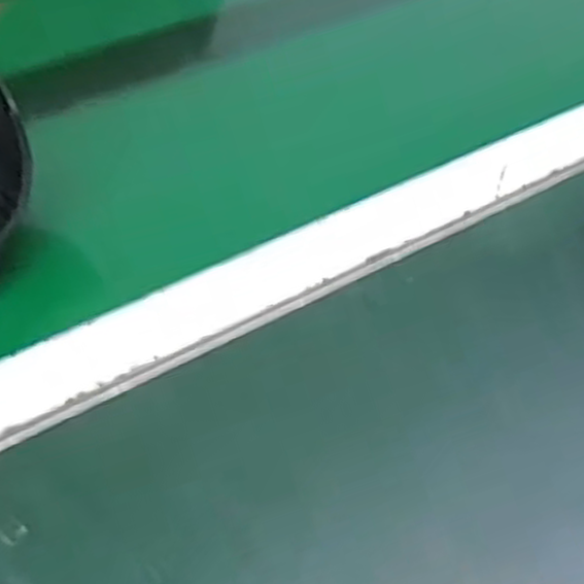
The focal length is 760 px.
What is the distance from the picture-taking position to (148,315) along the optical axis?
15.87 inches

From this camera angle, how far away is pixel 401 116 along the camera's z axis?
947 mm

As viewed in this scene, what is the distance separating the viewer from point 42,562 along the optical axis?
0.33 metres

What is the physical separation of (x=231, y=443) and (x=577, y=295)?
184mm

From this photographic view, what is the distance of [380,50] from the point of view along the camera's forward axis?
927 mm

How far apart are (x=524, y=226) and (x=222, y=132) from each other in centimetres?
57.5

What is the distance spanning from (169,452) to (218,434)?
2.3cm

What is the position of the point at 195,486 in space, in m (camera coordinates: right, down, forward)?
(-0.040, 0.085, 0.343)

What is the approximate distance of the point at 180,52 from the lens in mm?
891

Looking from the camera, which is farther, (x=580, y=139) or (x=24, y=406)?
(x=580, y=139)

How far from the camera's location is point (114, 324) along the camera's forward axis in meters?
0.40

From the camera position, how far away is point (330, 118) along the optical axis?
0.94 metres

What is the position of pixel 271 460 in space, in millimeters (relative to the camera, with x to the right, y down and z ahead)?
(-8, 76, 344)

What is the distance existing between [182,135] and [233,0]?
15.5cm

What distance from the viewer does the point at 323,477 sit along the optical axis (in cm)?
33.8

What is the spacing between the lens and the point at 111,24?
2.813 feet

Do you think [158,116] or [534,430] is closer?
[534,430]

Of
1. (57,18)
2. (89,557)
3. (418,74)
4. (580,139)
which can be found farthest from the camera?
(418,74)

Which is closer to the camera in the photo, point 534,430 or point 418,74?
point 534,430

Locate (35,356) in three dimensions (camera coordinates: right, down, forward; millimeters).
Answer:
(-117, 32, 392)

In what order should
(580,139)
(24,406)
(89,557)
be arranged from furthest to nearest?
(580,139) > (24,406) > (89,557)

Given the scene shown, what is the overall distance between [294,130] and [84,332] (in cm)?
58.7

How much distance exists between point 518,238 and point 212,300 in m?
0.17
